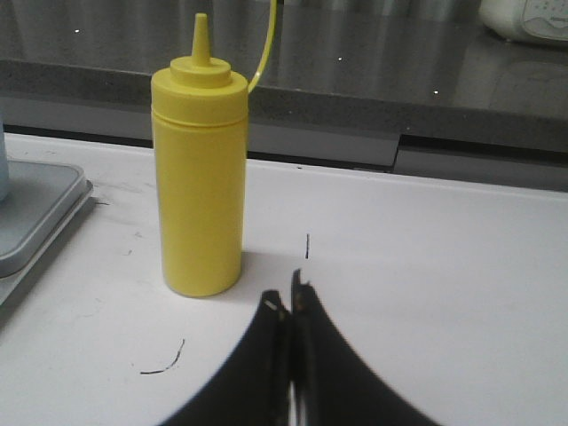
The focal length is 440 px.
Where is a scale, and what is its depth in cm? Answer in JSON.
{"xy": [48, 193], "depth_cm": 38.2}
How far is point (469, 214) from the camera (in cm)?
48.0
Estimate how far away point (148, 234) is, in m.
0.40
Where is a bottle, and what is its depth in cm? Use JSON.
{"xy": [200, 98], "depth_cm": 25.5}
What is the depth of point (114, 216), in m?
0.42
